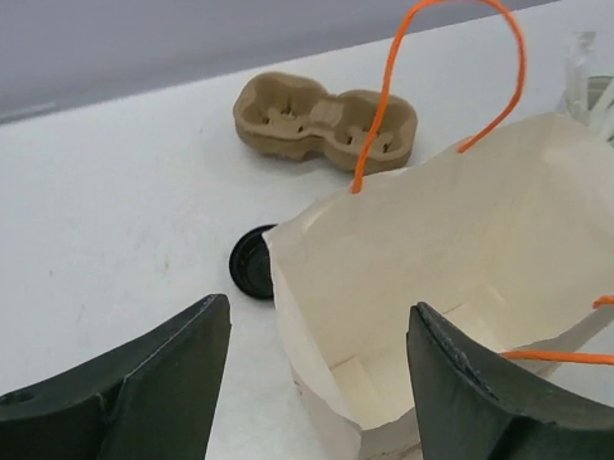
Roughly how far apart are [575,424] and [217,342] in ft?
0.323

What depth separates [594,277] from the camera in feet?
1.094

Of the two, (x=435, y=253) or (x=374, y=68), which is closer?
(x=435, y=253)

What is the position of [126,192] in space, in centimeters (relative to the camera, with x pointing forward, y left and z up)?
(62.4, 22.2, 4.5)

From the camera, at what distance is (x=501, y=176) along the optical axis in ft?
1.184

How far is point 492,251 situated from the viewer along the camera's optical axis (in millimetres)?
423

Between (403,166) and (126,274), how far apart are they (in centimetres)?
34.1

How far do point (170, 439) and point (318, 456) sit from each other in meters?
0.389

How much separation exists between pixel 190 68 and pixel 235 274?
1.184ft

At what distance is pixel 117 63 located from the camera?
2.307ft

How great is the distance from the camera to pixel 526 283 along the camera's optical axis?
410 millimetres

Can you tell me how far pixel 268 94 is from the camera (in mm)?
632

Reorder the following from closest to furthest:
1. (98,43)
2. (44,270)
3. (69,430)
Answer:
1. (69,430)
2. (44,270)
3. (98,43)

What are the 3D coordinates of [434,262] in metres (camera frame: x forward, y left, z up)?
(0.412, -0.108, -0.027)

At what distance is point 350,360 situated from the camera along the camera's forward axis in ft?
1.613

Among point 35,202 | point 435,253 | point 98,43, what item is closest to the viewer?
point 435,253

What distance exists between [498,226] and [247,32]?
491 mm

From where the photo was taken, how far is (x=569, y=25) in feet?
2.522

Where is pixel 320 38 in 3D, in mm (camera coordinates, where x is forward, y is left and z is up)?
(764, -21, 291)

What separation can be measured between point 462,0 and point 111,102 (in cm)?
54.3

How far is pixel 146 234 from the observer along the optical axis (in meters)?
0.590

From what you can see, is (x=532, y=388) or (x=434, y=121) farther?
(x=434, y=121)

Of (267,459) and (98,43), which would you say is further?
(98,43)
